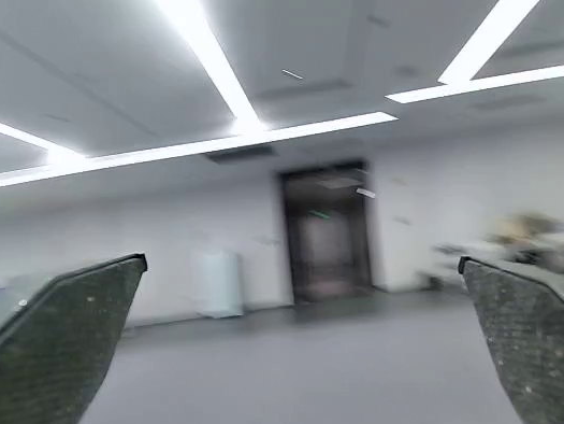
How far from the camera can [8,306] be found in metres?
0.07

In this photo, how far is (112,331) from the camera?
0.09 meters

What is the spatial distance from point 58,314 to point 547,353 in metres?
0.11

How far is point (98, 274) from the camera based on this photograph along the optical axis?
8.4 centimetres

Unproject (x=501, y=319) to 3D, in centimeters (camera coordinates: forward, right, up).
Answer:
(7.9, 5.7, -2.8)

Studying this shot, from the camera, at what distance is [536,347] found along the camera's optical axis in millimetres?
69

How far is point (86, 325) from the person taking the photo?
80 millimetres

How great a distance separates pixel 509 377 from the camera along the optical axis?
0.251 feet

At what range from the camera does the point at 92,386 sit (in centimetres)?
8.4

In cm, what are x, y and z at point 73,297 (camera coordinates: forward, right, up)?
(7.7, -4.8, -2.0)

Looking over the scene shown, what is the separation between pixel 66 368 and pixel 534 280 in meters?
0.11

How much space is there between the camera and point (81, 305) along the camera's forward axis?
7.9 cm

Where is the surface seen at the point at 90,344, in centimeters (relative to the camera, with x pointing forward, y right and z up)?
(8.2, -4.7, -3.3)

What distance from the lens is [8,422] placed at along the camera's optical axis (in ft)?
0.21
